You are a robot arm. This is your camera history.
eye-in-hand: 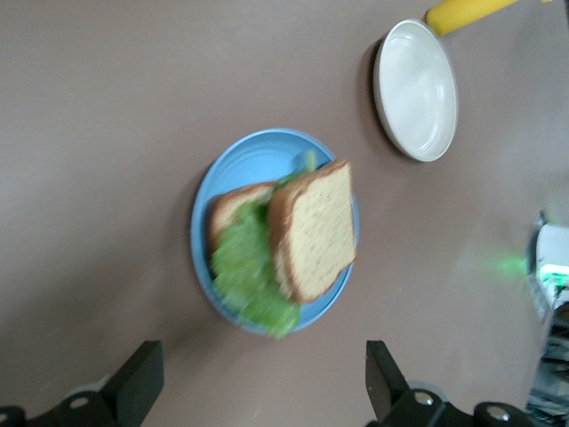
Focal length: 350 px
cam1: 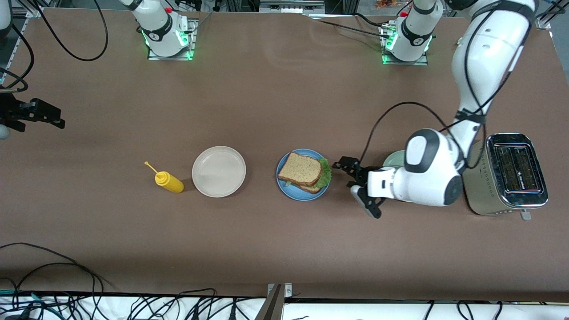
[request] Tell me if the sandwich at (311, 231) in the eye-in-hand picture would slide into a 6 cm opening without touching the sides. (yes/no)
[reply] No
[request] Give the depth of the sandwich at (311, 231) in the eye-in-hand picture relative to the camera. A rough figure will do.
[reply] ~30 cm
